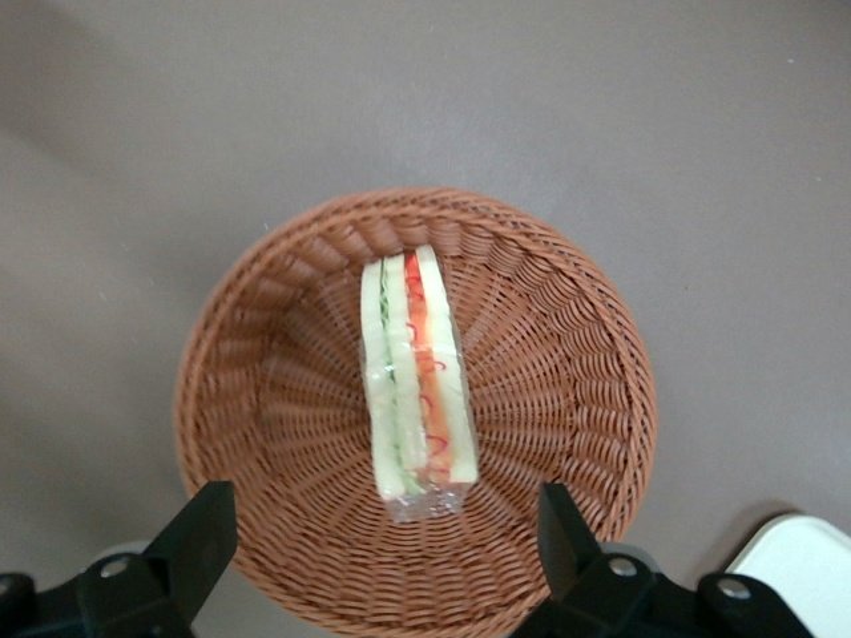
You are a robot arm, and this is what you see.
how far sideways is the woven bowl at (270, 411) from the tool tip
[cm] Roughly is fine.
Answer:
Maybe 10 centimeters left.
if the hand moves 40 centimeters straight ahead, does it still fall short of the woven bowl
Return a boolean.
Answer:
false
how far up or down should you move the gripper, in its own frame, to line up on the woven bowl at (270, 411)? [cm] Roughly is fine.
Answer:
You'd move 4 centimeters down.
